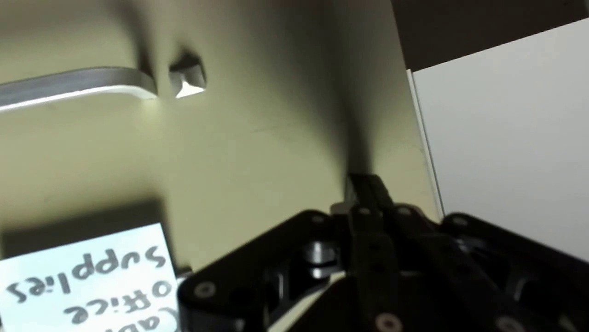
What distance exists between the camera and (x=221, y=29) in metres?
0.164

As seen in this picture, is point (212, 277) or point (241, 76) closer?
point (212, 277)

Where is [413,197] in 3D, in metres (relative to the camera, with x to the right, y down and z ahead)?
(0.060, 0.015, 0.173)

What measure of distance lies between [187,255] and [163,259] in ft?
0.036

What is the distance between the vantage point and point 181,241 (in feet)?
0.536

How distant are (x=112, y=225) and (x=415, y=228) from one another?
0.445 ft

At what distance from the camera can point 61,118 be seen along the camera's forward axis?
0.518 feet

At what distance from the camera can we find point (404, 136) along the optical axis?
6.74 inches

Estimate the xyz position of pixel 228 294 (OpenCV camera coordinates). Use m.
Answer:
(-0.018, 0.033, 0.088)

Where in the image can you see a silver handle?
[75,85]

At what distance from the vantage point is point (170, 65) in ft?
0.533

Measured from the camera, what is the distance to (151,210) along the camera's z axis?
0.533 feet

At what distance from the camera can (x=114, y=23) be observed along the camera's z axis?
0.522 ft

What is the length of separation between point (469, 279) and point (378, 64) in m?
0.116

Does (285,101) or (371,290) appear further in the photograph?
(285,101)

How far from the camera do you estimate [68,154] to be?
0.159 metres

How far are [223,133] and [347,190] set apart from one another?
6.6 cm
